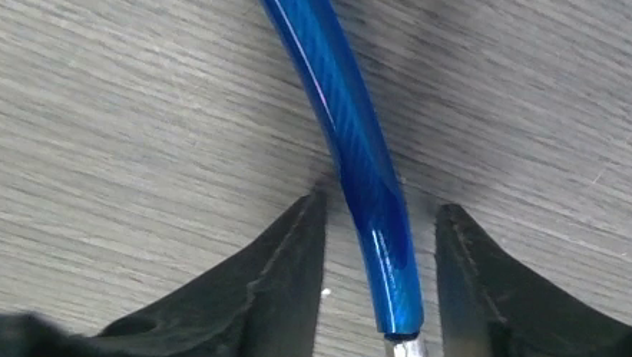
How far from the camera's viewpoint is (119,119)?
0.14 meters

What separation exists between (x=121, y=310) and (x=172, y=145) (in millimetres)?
54

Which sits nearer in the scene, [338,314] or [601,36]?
[601,36]

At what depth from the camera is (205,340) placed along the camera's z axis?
0.07m

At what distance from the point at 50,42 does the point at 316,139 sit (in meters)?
0.06

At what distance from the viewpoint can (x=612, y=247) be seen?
0.518 ft

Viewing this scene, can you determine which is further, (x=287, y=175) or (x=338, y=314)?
(x=338, y=314)

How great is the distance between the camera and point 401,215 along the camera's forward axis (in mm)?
140

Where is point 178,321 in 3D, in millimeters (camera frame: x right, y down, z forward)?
(-16, 17, 77)

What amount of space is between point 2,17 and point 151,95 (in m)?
0.03

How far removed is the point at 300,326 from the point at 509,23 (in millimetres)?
75

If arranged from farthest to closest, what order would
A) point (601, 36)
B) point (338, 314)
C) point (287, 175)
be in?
point (338, 314) > point (287, 175) > point (601, 36)

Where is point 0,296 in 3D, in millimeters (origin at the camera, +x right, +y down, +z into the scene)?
(-81, 30, 173)

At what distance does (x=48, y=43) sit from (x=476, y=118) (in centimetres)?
9.4

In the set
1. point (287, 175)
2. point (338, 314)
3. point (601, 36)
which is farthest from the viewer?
point (338, 314)

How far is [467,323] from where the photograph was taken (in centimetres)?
7.4

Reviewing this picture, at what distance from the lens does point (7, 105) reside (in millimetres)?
143

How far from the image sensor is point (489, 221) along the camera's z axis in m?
0.15

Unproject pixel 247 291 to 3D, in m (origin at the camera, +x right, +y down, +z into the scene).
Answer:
(-0.009, 0.016, 0.089)

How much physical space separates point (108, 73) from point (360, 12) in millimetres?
56

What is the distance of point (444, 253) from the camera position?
118 mm

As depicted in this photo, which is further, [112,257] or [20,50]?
[112,257]

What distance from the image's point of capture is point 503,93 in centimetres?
13.6
